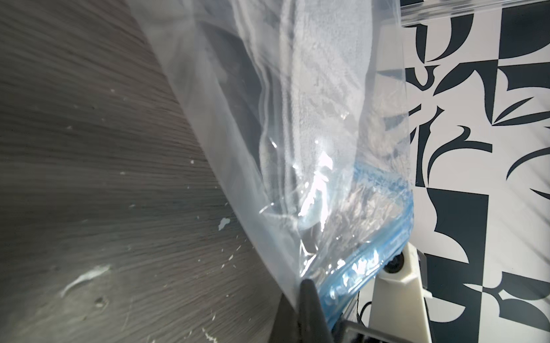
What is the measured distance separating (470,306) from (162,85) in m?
0.744

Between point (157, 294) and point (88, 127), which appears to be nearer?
point (88, 127)

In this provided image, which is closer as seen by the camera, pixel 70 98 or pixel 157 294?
pixel 70 98

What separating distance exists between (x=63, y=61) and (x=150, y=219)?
0.229ft

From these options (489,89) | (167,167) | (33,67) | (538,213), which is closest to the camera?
(33,67)

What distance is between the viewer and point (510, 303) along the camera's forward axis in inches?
18.27

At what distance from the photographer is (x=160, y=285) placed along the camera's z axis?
0.128 meters

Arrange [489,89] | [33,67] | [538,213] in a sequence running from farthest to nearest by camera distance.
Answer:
[489,89] → [538,213] → [33,67]

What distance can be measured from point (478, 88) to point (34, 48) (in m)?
0.783

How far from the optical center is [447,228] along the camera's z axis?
54.3cm

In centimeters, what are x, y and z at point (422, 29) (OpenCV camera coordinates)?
(44.3, -39.9, 62.2)

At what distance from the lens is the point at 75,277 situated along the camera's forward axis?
0.318 ft

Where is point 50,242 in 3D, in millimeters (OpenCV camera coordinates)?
(-82, 24, 90)

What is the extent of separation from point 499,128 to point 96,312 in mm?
770

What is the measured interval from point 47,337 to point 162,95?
0.335 ft

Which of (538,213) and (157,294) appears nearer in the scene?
(157,294)

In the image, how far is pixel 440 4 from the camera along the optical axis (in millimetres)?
581

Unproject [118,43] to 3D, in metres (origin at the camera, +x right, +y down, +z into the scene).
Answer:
(-0.066, -0.052, 0.101)

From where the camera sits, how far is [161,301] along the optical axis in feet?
0.423

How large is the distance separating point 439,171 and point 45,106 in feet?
2.342

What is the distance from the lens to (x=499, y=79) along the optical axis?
1.680ft

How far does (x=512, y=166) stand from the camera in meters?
0.482

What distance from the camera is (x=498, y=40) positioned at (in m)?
0.520
